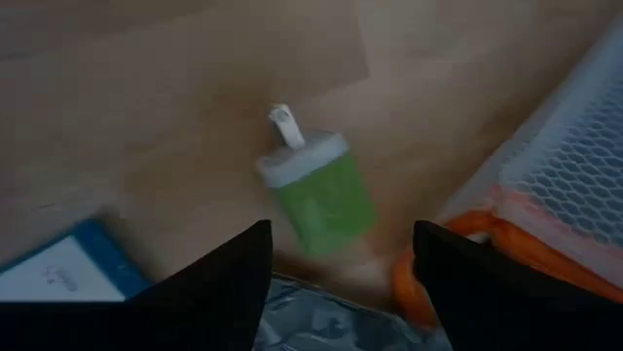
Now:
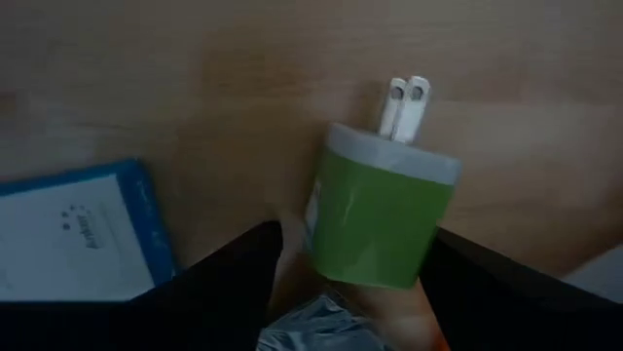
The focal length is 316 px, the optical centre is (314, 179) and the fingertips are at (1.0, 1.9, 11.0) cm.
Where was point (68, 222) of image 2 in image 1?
[51, 278]
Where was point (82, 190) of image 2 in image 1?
[51, 255]
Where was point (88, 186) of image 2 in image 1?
[54, 251]
